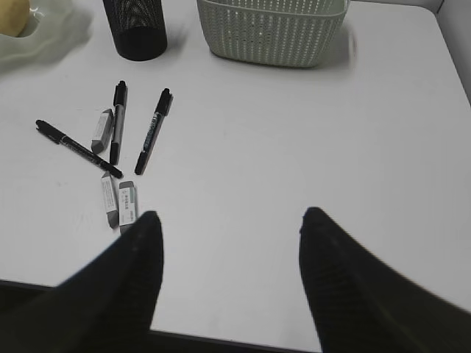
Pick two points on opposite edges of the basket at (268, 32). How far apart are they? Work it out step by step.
True size ≈ 17.2 cm
Edge pixels: (204, 33), (335, 33)
Size in pixels = 335 - 204 = 131 px
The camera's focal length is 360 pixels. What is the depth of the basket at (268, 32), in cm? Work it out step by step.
Distance from the camera = focal length * true size / size in pixels = 360 * 17.2 / 131 = 47.3 cm
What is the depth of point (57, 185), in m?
0.380
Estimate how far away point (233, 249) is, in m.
0.340
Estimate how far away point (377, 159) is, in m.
0.407
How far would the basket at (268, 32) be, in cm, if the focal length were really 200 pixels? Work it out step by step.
Distance from the camera = focal length * true size / size in pixels = 200 * 17.2 / 131 = 26.3 cm
